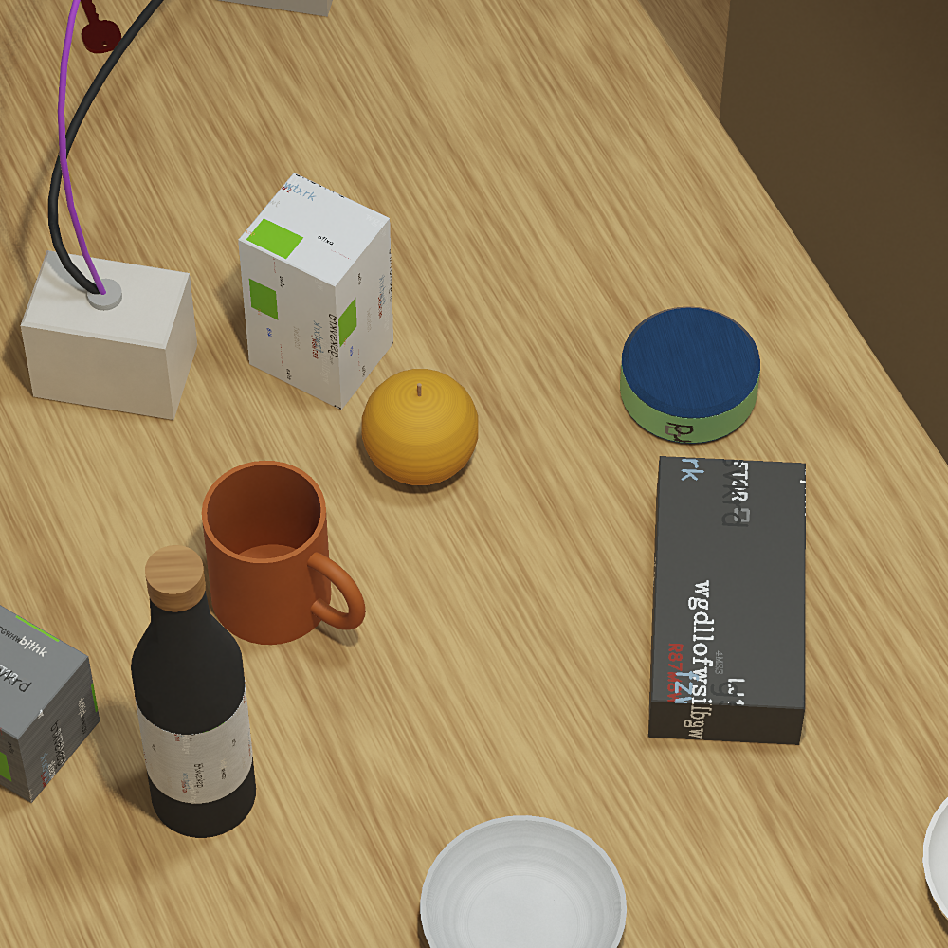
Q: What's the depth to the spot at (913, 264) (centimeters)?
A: Approximately 284 cm.
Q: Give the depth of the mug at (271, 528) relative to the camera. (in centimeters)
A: Approximately 197 cm.
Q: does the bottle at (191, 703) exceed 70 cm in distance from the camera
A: Yes.
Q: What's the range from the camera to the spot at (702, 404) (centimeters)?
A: Approximately 201 cm.
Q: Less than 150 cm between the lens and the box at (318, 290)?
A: No.
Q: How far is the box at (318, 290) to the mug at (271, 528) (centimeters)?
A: Approximately 14 cm.
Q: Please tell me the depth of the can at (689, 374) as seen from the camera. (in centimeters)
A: Approximately 202 cm.
